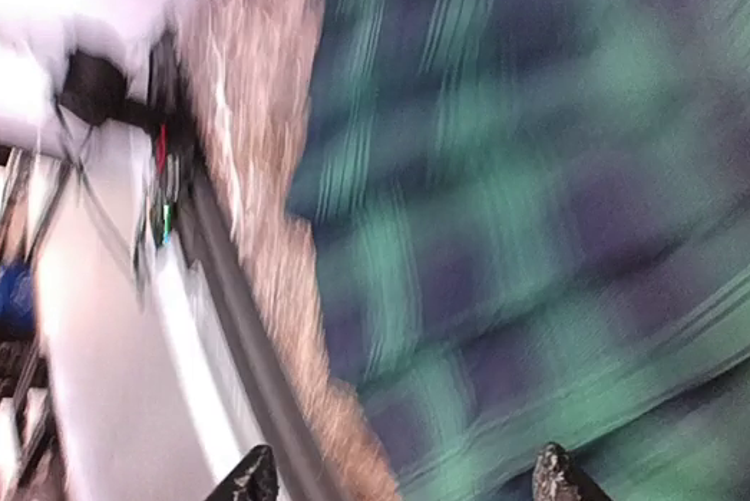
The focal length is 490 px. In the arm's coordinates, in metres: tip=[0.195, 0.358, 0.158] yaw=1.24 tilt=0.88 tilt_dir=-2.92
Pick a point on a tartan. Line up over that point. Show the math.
Tartan: at (584, 180)
Spot straight below the gripper: (569, 401)
Error right in the picture ~ 0.016 m
Error up in the picture ~ 0.102 m
Picture right, in the arm's axes = (cos(yaw), sin(yaw)) = (cos(1.24), sin(1.24)) = (0.325, 0.946)
Picture up, in the arm's axes = (-sin(yaw), cos(yaw)) = (-0.946, 0.325)
Move = error right * picture right + error up * picture up = 0.016 * (0.325, 0.946) + 0.102 * (-0.946, 0.325) = (-0.091, 0.048) m
Goal = tip + move = (0.195, 0.358) + (-0.091, 0.048) = (0.104, 0.406) m
Length of the move = sqrt((-0.091)**2 + 0.048**2) = 0.103 m
Lined up to begin with (within 0.02 m)? 0.103 >= 0.02, so no
